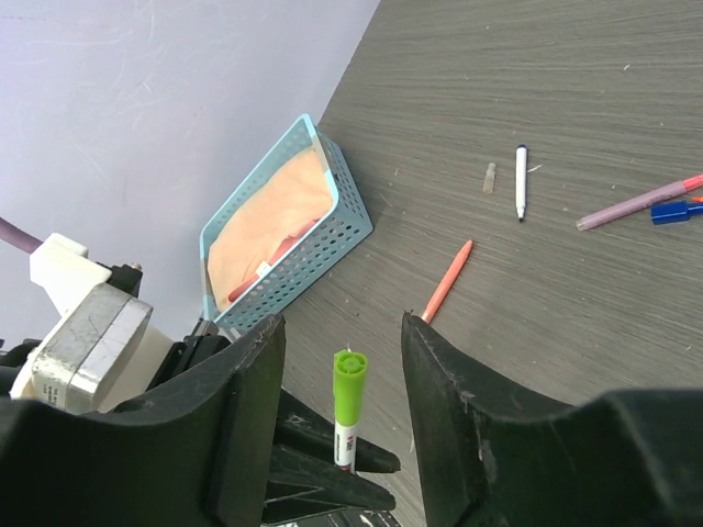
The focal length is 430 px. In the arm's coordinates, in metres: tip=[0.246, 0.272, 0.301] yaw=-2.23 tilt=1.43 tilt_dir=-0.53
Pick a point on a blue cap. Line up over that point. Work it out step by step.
Blue cap: at (667, 213)
Going straight down, the gripper lands at: (588, 422)
Offset right in the picture ≈ 0.101 m
Offset up in the picture ≈ 0.141 m
Picture right, in the arm's axes = (cos(yaw), sin(yaw)) = (cos(-2.23), sin(-2.23)) = (-0.612, -0.790)
Picture up, in the arm's axes = (-sin(yaw), cos(yaw)) = (0.790, -0.612)
Move = offset right × picture right + offset up × picture up = 0.101 × (-0.612, -0.790) + 0.141 × (0.790, -0.612) = (0.050, -0.166) m
Target = tip + move = (0.246, 0.272) + (0.050, -0.166) = (0.296, 0.106) m
Length of the move = √(0.050² + (-0.166)²) = 0.173 m
Already lined up (within 0.02 m)? 0.173 ≥ 0.02, so no
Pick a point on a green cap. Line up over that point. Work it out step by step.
Green cap: at (349, 365)
Going straight down, the gripper lands at: (588, 422)
Offset right in the picture ≈ -0.007 m
Offset up in the picture ≈ -0.013 m (measured parallel to the ground, though from here the point appears above the landing spot)
Picture right, in the arm's axes = (cos(yaw), sin(yaw)) = (cos(-2.23), sin(-2.23)) = (-0.612, -0.790)
Picture up, in the arm's axes = (-sin(yaw), cos(yaw)) = (0.790, -0.612)
Move = offset right × picture right + offset up × picture up = -0.007 × (-0.612, -0.790) + (-0.013) × (0.790, -0.612) = (-0.006, 0.013) m
Target = tip + move = (0.246, 0.272) + (-0.006, 0.013) = (0.240, 0.285) m
Length of the move = √((-0.006)² + 0.013²) = 0.014 m
Already lined up (within 0.02 m)? 0.014 < 0.02, so yes
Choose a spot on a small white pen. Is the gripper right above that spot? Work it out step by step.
Small white pen: at (521, 154)
Going straight down, the gripper lands at: (588, 422)
Offset right in the picture ≈ 0.009 m (measured parallel to the ground, though from here the point appears left of the landing spot)
Offset up in the picture ≈ 0.261 m
Picture right, in the arm's axes = (cos(yaw), sin(yaw)) = (cos(-2.23), sin(-2.23)) = (-0.612, -0.790)
Picture up, in the arm's axes = (-sin(yaw), cos(yaw)) = (0.790, -0.612)
Move = offset right × picture right + offset up × picture up = 0.009 × (-0.612, -0.790) + 0.261 × (0.790, -0.612) = (0.201, -0.167) m
Target = tip + move = (0.246, 0.272) + (0.201, -0.167) = (0.447, 0.105) m
Length of the move = √(0.201² + (-0.167)²) = 0.261 m
Lined up (within 0.02 m)? 0.261 ≥ 0.02, so no
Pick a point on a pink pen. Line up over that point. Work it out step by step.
Pink pen: at (670, 191)
Going straight down, the gripper lands at: (588, 422)
Offset right in the picture ≈ 0.109 m
Offset up in the picture ≈ 0.159 m
Picture right, in the arm's axes = (cos(yaw), sin(yaw)) = (cos(-2.23), sin(-2.23)) = (-0.612, -0.790)
Picture up, in the arm's axes = (-sin(yaw), cos(yaw)) = (0.790, -0.612)
Move = offset right × picture right + offset up × picture up = 0.109 × (-0.612, -0.790) + 0.159 × (0.790, -0.612) = (0.059, -0.183) m
Target = tip + move = (0.246, 0.272) + (0.059, -0.183) = (0.305, 0.089) m
Length of the move = √(0.059² + (-0.183)²) = 0.192 m
Already lined up (within 0.02 m)? 0.192 ≥ 0.02, so no
